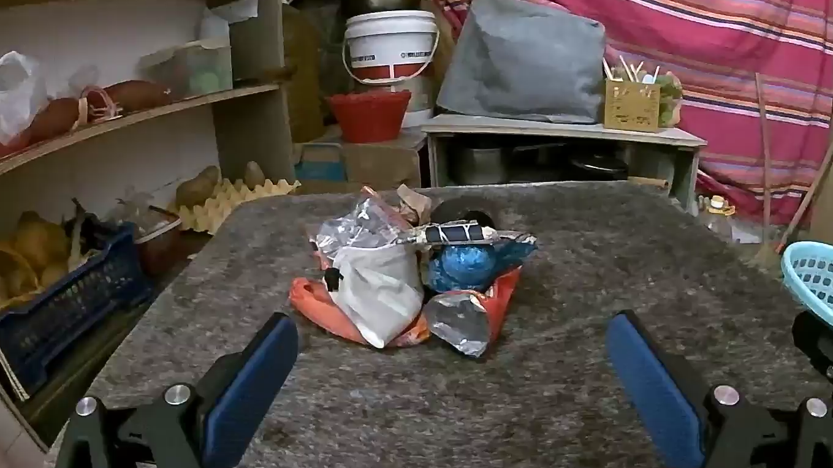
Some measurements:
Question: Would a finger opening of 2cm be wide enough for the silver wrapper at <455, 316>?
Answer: no

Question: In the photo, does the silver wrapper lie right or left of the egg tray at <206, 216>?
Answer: right

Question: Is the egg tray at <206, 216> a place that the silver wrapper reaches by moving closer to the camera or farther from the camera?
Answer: farther

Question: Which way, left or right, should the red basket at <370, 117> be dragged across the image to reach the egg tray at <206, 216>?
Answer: left

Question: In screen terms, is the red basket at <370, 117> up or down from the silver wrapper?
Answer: up

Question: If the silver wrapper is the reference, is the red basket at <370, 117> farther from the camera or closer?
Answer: farther

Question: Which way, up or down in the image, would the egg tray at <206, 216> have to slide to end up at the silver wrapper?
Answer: down

